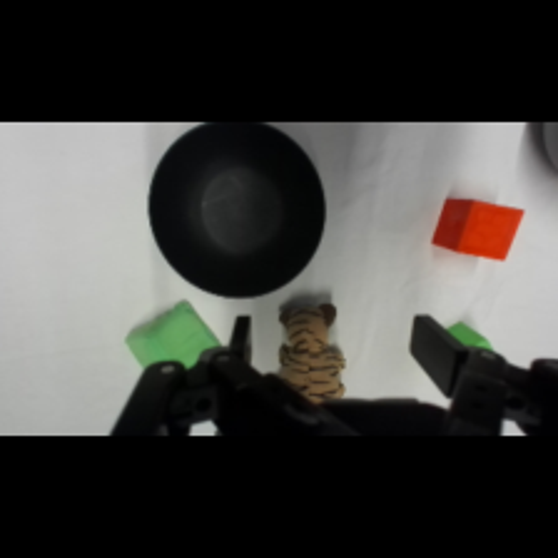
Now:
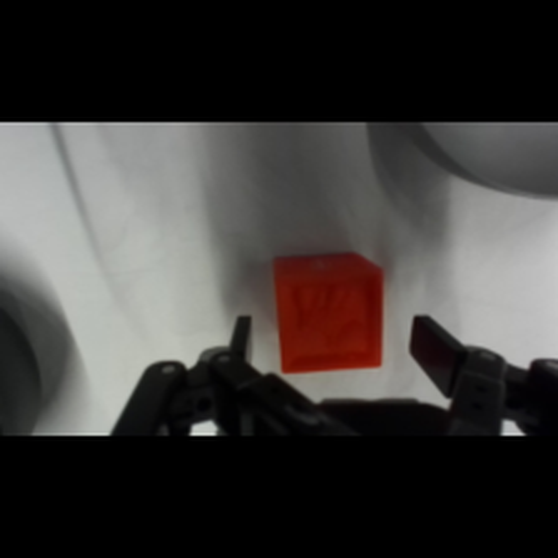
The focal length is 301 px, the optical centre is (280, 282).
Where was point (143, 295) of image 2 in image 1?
[367, 199]
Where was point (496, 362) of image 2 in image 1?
on the gripper
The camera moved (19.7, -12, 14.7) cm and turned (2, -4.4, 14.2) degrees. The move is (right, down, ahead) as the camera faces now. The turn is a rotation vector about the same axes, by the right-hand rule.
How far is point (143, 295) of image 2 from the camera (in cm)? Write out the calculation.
Match in image 1: (367, 199)
Lens distortion: small
With the camera's turn undone = (367, 199) rotated by (-2, 4.4, -14.2) degrees = (369, 187)
Parallax in x = 369 − 143 = 226 px
Pixels from centre = 369 − 280 = 89 px
Depth = (focal length × move right − pixels from centre × move ahead) ÷ parallax = (301 × 19.7 − 89 × 14.7) ÷ 226 = (5929.7 − 1308.3) ÷ 226 = 4621.4 ÷ 226 = 20.4 cm
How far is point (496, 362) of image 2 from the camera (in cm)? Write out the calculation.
Match in image 1: it moves with the camera, so can't triangulate
Depth ≈ 10.5 cm
